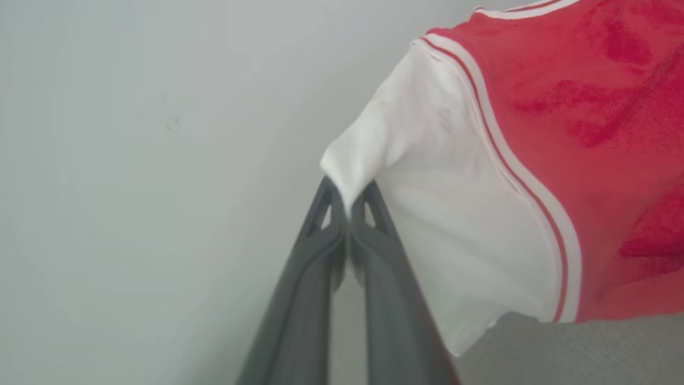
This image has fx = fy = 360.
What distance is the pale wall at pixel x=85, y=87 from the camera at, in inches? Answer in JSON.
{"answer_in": 14.6}
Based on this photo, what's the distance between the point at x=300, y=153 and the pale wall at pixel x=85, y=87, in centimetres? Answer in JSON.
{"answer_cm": 26.1}
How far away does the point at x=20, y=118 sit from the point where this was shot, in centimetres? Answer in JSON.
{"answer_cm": 36.3}
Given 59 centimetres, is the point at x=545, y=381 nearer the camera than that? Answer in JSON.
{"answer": true}
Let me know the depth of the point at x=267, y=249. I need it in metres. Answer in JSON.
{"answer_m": 0.590}
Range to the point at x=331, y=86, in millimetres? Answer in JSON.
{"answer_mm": 484}
